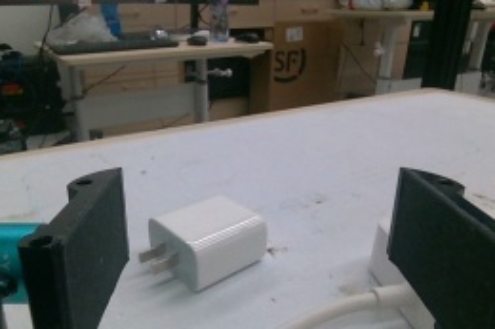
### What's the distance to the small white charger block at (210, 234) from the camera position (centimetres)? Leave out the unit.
21.0

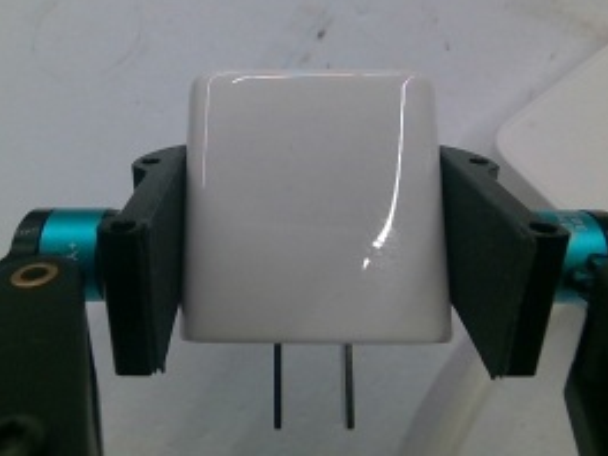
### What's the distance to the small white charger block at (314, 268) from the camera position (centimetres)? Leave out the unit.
7.7

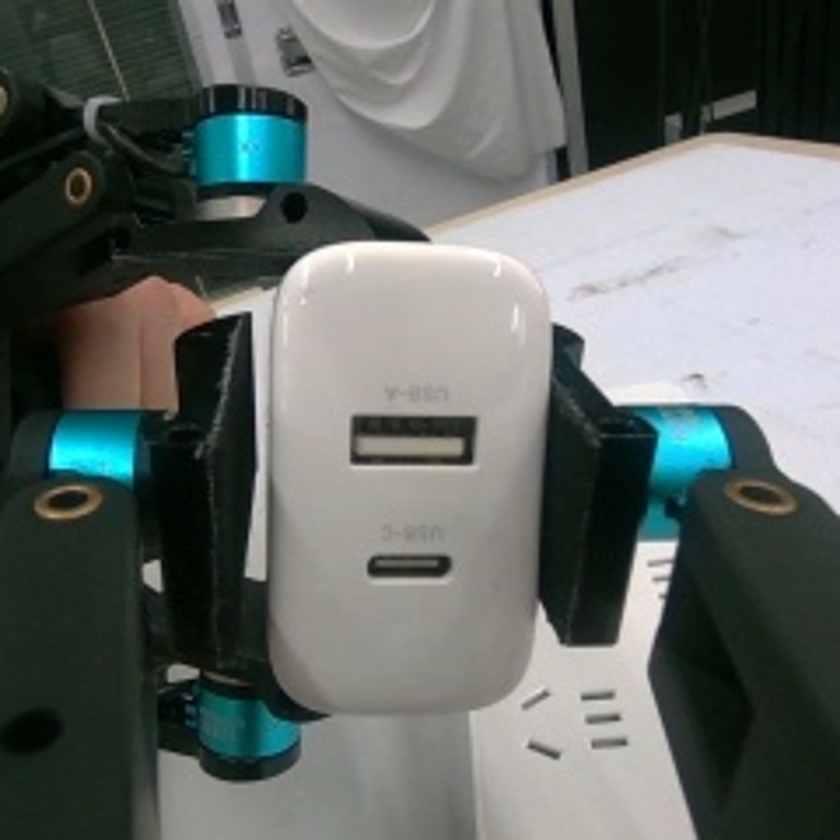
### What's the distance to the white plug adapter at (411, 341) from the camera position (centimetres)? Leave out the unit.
8.5

